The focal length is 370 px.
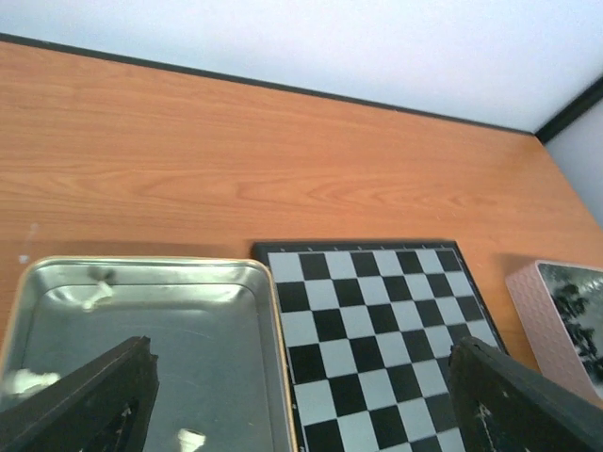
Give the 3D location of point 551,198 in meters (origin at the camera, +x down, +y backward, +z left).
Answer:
(-0.054, -0.675, -0.469)

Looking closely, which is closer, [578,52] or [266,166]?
[266,166]

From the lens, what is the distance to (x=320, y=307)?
36.3 centimetres

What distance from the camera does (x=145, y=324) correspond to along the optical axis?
0.31 meters

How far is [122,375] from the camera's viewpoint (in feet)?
0.27

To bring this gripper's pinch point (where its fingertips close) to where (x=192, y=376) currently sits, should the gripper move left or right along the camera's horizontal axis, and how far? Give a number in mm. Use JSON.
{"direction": "left", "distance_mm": 88}

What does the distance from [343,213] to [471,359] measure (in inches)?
15.13

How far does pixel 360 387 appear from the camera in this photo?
0.33 metres

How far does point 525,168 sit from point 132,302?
72.0cm

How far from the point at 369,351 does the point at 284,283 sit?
106 mm

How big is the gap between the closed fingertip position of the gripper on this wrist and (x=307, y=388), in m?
0.24

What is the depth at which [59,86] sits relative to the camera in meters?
0.42

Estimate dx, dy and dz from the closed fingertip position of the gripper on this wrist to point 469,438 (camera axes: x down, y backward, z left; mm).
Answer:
(17, 5, -41)

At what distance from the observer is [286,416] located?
26.9cm

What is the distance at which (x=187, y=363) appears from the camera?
0.31m

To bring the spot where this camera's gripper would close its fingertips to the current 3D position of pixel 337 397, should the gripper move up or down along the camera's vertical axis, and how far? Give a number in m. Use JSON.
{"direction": "down", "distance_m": 0.114}

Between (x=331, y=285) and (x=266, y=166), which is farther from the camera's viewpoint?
(x=266, y=166)

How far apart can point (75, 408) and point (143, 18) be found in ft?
1.74

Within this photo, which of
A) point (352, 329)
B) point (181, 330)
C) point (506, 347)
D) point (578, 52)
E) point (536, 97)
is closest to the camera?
point (181, 330)

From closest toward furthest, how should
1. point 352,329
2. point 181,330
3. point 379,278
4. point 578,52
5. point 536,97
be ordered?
point 181,330
point 352,329
point 379,278
point 578,52
point 536,97

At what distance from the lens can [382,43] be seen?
0.57m

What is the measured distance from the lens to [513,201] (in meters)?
0.62

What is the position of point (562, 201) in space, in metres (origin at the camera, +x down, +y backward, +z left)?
(-0.047, -0.684, -0.496)

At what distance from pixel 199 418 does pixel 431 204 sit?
41.3 centimetres

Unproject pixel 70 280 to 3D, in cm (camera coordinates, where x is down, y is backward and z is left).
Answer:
(4.2, -29.0, 18.1)

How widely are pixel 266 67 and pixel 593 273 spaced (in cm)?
57.1

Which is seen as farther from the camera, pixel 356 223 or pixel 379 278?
pixel 356 223
